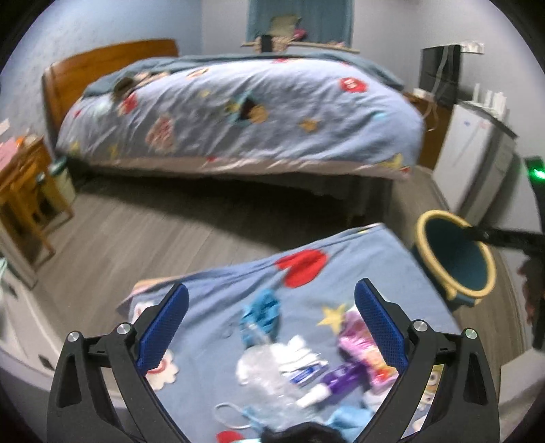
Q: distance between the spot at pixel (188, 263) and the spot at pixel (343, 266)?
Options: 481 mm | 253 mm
481 mm
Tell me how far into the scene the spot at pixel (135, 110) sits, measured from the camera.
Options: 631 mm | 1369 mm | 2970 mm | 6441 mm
631 mm
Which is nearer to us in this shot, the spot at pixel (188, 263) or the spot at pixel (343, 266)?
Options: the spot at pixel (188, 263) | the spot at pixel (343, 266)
the spot at pixel (343, 266)
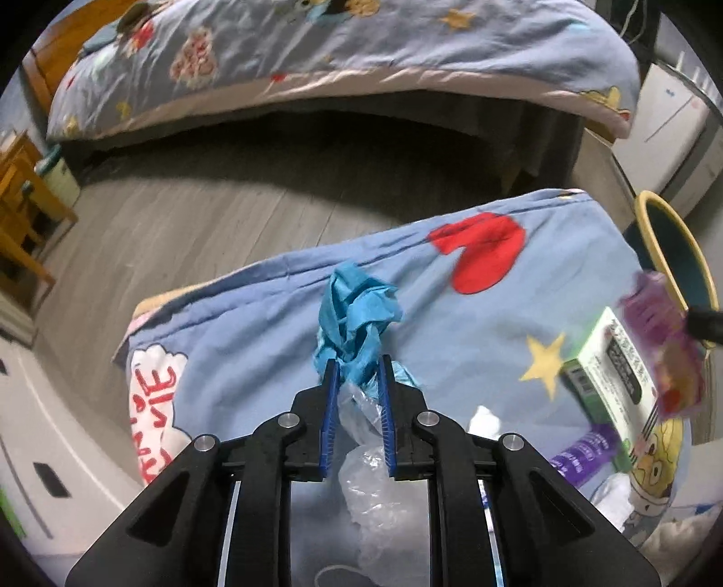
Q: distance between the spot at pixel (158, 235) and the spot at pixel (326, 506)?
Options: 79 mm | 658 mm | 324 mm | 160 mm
658 mm
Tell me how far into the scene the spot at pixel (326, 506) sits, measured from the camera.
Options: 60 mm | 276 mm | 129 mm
129 mm
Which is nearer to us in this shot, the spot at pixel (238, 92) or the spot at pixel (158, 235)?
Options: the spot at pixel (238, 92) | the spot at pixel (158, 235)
the spot at pixel (238, 92)
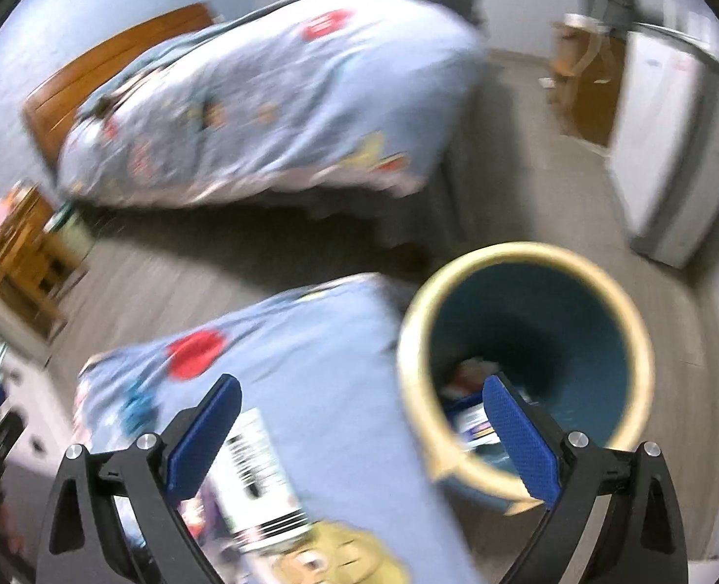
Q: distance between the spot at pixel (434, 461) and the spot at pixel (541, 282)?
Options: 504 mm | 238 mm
238 mm
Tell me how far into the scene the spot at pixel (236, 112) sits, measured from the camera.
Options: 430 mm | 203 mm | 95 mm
430 mm
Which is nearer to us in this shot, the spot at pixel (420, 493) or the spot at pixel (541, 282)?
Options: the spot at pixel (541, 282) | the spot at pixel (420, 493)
the spot at pixel (420, 493)
